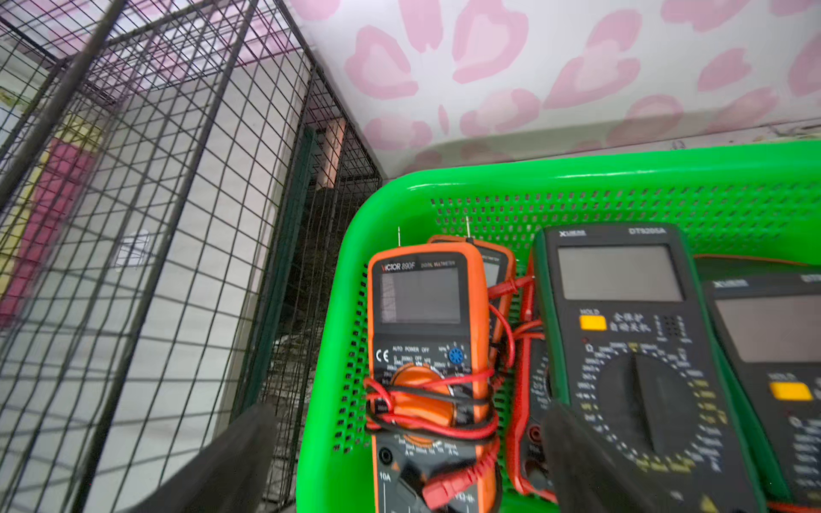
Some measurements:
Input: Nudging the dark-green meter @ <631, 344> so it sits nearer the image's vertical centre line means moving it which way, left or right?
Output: left
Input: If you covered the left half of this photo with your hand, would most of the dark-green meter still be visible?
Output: yes
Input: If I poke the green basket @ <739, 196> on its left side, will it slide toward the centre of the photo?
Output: no
